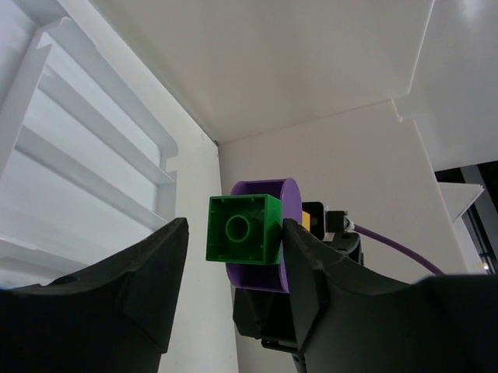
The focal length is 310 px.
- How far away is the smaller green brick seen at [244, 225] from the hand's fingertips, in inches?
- It measures 0.2 inches.
